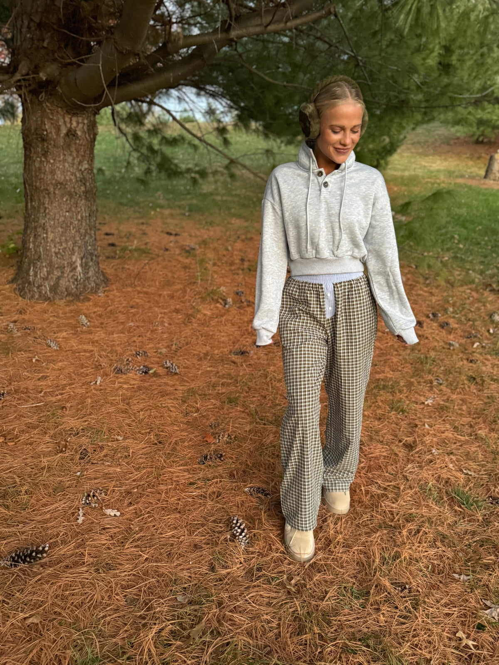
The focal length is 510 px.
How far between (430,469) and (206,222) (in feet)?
18.6

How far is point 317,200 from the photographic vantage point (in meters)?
1.91

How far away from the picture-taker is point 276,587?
6.64ft

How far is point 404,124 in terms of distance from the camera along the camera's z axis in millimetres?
7348

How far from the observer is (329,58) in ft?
15.7

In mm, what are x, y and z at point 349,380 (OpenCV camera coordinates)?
(418, 199, 2135)

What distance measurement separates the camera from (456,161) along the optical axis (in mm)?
15070

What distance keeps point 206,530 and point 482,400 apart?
2.14 m

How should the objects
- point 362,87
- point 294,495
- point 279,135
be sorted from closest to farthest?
point 294,495, point 362,87, point 279,135

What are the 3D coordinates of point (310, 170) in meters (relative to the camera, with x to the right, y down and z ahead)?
(0.23, -0.61, 1.92)

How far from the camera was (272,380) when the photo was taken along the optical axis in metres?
3.58

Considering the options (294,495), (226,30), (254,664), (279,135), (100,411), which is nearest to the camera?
(254,664)

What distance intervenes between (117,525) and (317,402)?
108cm

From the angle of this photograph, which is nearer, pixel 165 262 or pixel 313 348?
pixel 313 348

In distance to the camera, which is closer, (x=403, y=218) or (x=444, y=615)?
(x=444, y=615)

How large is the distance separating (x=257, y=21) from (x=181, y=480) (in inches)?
128

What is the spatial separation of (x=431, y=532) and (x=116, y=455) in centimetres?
162

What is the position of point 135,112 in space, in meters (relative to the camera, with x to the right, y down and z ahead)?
(-1.26, -2.42, 5.61)

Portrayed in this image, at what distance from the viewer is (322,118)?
1850 mm

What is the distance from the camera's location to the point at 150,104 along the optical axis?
5.09m

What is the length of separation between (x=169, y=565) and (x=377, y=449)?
1354 millimetres

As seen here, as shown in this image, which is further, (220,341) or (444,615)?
(220,341)

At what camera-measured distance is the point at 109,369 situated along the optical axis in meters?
3.54
